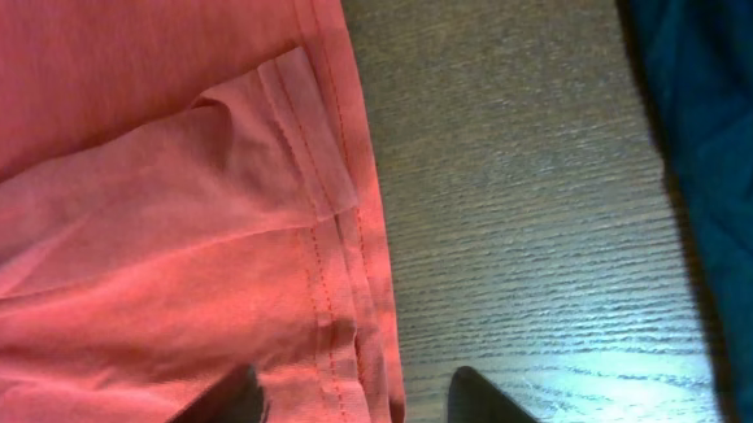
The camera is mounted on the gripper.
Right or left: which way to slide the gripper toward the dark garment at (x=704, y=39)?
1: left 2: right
2
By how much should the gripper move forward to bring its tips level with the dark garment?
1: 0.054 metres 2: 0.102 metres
1
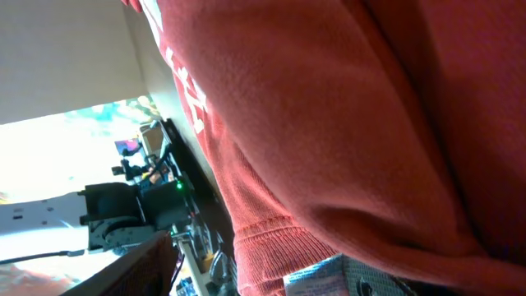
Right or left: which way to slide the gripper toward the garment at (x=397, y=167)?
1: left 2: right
2
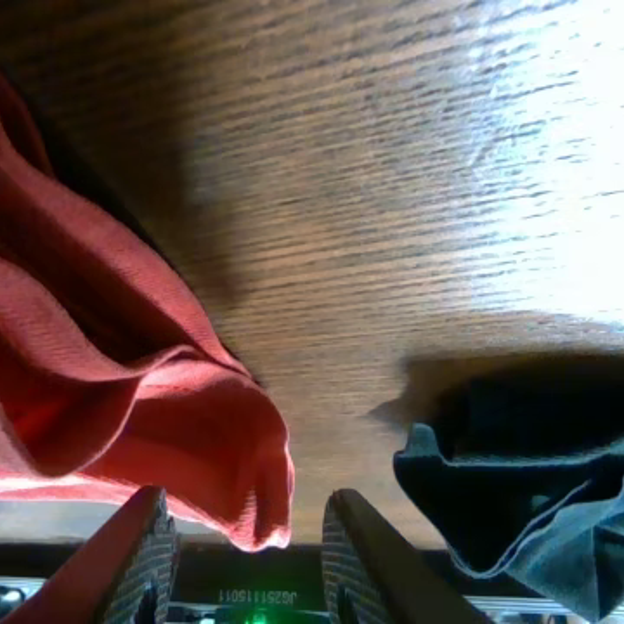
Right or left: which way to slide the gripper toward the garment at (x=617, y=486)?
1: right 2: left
1
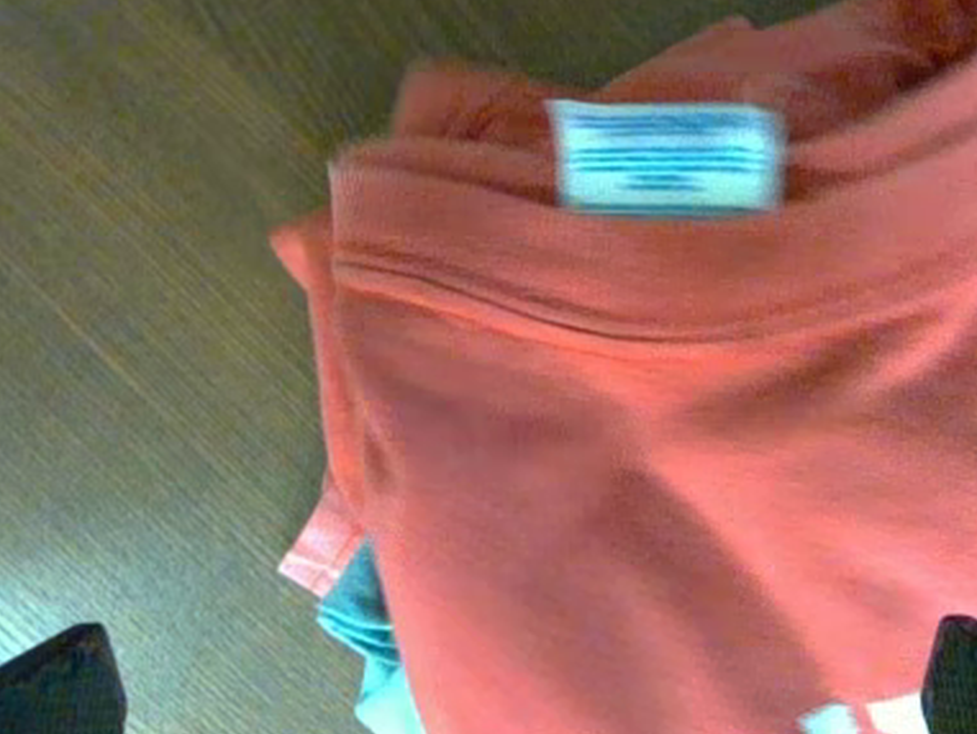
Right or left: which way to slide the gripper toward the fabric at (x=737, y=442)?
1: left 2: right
2
